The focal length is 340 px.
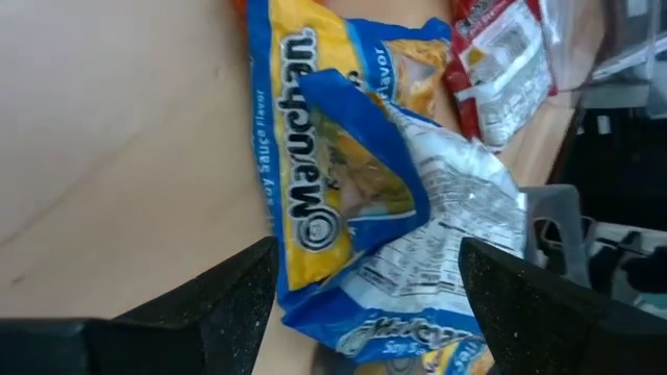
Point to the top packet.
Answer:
(354, 198)

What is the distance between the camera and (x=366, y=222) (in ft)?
0.51

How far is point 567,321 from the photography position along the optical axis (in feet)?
0.20

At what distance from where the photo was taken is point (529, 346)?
72mm

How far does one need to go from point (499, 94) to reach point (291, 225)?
0.641 feet

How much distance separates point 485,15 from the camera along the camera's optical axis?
27.1 centimetres

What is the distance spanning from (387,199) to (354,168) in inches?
0.76

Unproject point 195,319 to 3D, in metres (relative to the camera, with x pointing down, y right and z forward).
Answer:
(0.022, -0.024, 0.058)

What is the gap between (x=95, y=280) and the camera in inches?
4.75

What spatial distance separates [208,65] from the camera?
14.2 centimetres

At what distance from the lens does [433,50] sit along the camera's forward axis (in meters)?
0.18

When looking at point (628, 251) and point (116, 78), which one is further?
point (628, 251)

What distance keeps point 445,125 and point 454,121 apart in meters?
0.01

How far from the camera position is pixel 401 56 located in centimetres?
16.1

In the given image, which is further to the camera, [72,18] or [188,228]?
[188,228]

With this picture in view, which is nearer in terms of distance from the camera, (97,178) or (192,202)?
(97,178)

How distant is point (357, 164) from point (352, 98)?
30 millimetres

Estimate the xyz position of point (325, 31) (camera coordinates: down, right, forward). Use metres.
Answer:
(-0.065, -0.004, 0.137)
